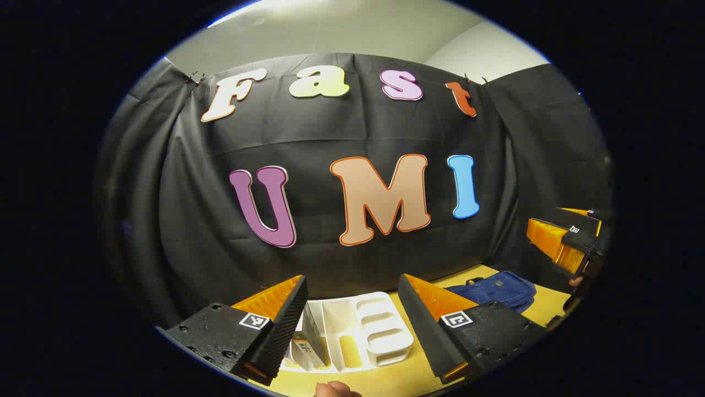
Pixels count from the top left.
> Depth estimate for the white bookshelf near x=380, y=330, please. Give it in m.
Approximately 0.305 m
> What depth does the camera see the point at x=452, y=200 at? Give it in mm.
Approximately 660 mm
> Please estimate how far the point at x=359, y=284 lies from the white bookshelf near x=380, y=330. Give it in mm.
Approximately 343 mm
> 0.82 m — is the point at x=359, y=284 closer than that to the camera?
Yes
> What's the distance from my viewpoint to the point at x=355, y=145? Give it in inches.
Approximately 23.0 in
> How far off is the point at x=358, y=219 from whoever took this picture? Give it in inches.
Approximately 23.1 in
